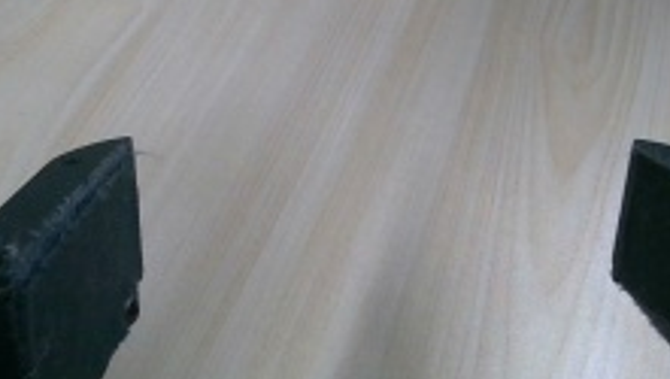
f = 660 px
What is the distance between the camera and the point at (589, 344), in metres? A rough figure will do.
~0.18 m
Which has the lower depth value, the point at (4, 125) or the point at (37, 259)?
the point at (37, 259)
From where the camera sits, does the point at (319, 335) lie nearer than the point at (607, 153)? Yes or no?
yes
